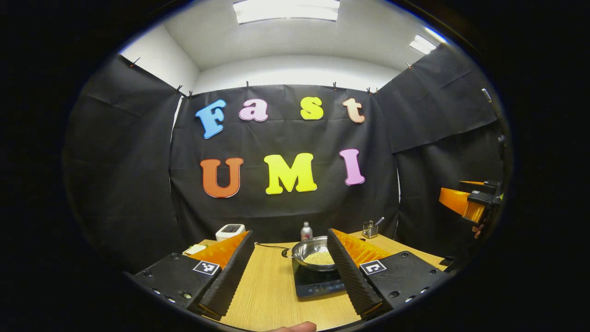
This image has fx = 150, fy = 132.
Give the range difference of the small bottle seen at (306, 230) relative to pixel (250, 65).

-55.8 cm

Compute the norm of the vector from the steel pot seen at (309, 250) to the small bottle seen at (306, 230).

15.0 cm

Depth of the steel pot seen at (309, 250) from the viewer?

50.6 cm

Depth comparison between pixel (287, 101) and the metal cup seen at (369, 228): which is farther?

pixel (287, 101)

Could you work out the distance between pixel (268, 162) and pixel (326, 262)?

76.2 cm

